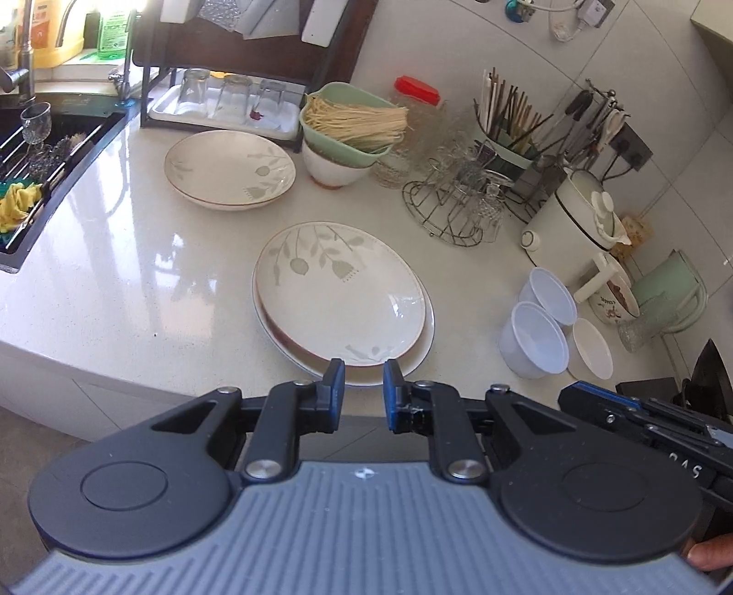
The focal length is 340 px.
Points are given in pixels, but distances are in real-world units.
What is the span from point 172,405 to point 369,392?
0.628ft

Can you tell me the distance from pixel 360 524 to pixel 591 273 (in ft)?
2.394

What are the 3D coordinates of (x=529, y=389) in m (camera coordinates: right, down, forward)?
(0.223, 0.138, 0.424)

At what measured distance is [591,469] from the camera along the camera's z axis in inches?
2.04

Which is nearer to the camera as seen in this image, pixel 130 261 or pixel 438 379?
pixel 130 261

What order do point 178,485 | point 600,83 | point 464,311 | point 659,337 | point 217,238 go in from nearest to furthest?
point 178,485 < point 217,238 < point 464,311 < point 600,83 < point 659,337

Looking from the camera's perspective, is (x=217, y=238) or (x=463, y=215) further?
(x=463, y=215)

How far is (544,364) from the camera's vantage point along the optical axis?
0.432 meters

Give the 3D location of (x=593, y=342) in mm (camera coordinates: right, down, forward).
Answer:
(403, 94, 511)

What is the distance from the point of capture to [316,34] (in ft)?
1.281

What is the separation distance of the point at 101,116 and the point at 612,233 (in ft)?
3.373

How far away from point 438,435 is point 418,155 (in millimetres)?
543

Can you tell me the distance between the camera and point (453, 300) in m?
0.468

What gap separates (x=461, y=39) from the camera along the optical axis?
0.519 m

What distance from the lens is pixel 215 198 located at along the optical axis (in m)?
0.402

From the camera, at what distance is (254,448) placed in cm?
6.6

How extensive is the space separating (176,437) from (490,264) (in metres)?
0.566

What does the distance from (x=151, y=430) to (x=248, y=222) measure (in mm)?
371

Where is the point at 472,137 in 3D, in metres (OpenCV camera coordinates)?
(0.205, -0.298, 0.603)

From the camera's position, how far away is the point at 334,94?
1.527 ft

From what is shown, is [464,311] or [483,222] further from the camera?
[483,222]

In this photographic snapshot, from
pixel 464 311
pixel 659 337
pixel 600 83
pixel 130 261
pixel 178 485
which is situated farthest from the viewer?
pixel 659 337

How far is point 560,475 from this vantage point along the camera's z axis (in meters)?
0.052
